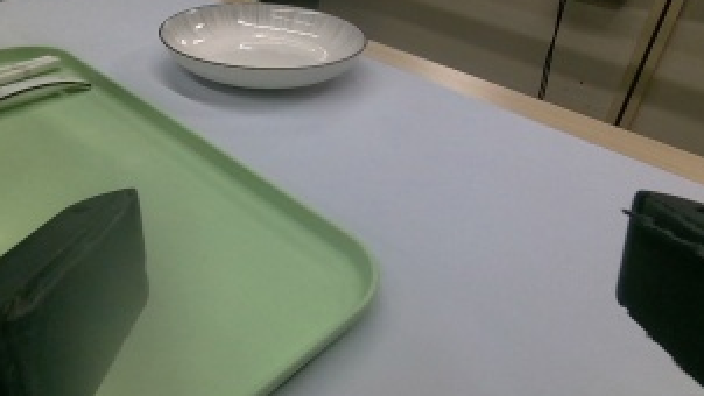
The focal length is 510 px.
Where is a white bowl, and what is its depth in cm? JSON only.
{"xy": [248, 45], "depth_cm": 49.0}
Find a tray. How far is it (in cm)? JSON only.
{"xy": [262, 276], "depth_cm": 23.6}
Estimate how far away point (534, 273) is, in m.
0.258
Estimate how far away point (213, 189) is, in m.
0.287
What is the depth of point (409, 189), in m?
0.313
